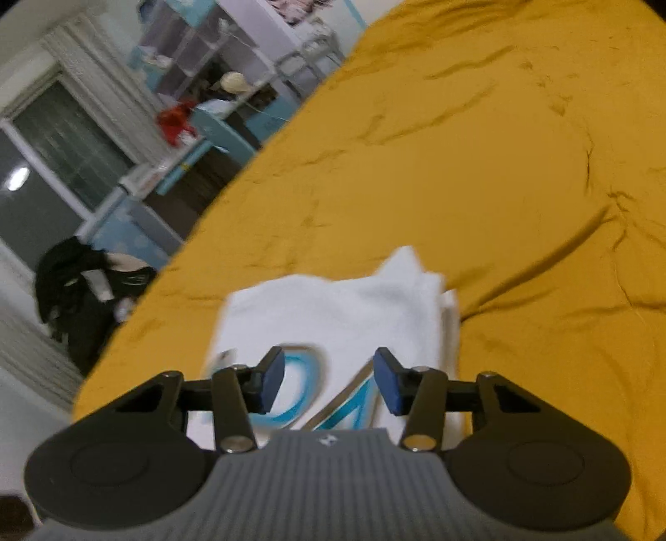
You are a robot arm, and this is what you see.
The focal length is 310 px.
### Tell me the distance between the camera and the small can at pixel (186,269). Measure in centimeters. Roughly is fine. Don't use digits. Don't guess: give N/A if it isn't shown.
N/A

### From this vantage point, how far off is the folded white shirt at pixel (333,308) (centimeters)? Roughly is fine. Don't use digits. Don't guess: give N/A if it isn't shown.
Twenty-five centimetres.

### Locate the mustard bedspread with one point. Don't guess: give N/A if it isn't shown.
(458,166)

### distance from camera to the spot at pixel (440,270) (centimeters)? Roughly is fine. Don't use digits.
Twenty-three centimetres.

